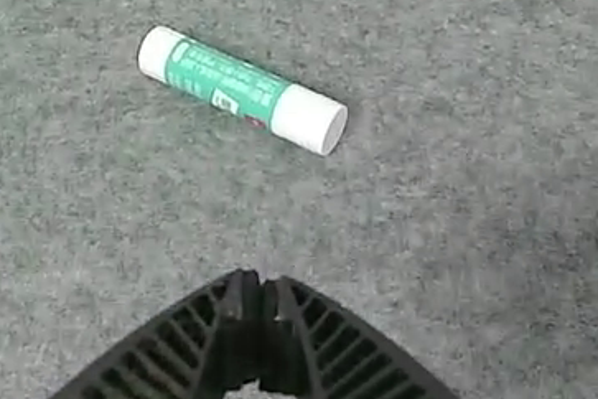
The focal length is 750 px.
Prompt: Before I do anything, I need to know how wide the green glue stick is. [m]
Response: 0.020 meters.

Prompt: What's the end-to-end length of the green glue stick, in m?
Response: 0.088 meters.

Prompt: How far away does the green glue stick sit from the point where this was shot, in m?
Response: 0.279 meters.

